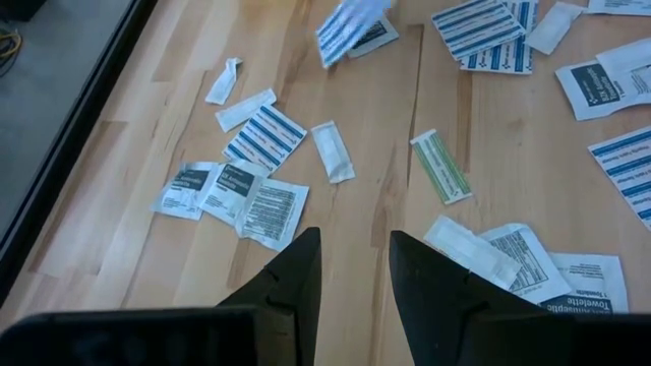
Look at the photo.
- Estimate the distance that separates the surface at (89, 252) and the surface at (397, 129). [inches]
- About 11.9 in
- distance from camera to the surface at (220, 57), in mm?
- About 366 mm
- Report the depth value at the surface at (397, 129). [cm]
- About 27.2 cm
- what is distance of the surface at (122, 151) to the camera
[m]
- About 0.347 m
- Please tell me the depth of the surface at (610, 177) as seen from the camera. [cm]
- About 21.6 cm
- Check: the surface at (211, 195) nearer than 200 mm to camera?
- No
